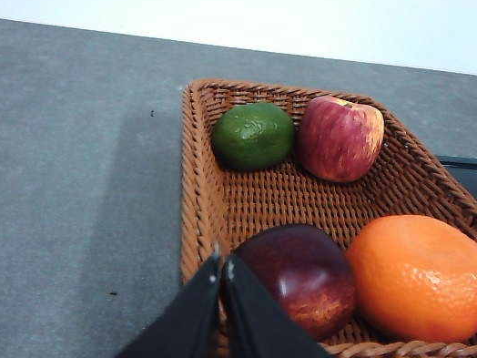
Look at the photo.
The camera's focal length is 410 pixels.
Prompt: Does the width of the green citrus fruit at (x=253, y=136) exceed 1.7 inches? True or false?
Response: True.

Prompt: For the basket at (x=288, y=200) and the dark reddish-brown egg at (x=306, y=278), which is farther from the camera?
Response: basket

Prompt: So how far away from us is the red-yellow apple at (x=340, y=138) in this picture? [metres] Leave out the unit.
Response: 0.333

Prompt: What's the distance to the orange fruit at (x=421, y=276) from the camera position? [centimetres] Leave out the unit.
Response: 20.8

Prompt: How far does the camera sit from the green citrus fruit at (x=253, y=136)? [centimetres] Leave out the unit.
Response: 33.5

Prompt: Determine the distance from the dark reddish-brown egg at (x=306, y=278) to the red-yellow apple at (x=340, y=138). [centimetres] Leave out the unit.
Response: 16.6

